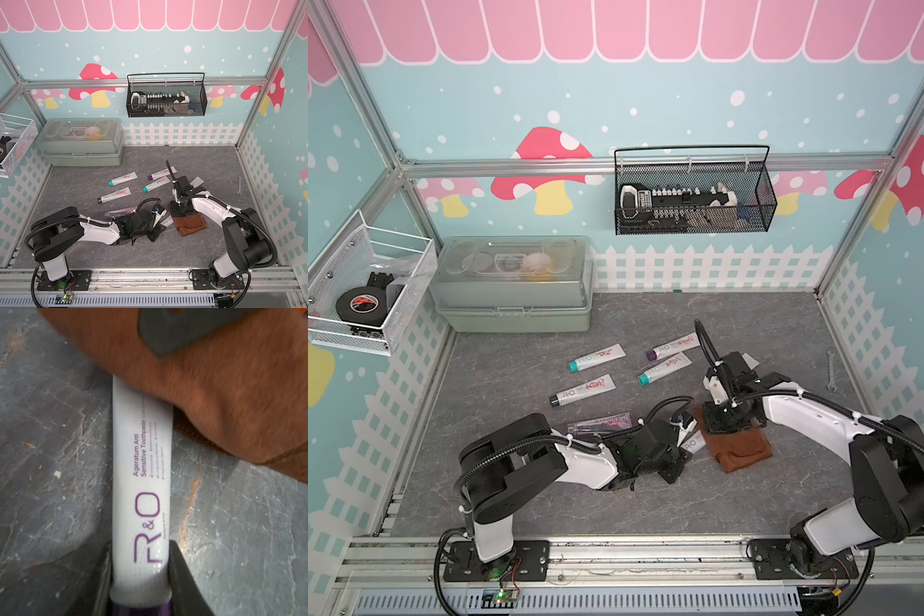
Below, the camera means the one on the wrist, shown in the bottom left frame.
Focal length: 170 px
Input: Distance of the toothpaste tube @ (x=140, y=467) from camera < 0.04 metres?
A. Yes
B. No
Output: B
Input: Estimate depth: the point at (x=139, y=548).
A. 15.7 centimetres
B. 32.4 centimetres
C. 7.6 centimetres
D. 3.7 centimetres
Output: C
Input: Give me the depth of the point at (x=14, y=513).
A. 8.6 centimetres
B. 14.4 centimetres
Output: A
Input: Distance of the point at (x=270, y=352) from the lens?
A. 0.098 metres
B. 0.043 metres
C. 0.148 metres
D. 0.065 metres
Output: D
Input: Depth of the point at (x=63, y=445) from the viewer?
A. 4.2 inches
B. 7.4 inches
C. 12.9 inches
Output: A
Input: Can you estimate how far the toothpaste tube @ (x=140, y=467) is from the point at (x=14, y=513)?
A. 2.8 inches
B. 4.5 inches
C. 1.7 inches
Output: A
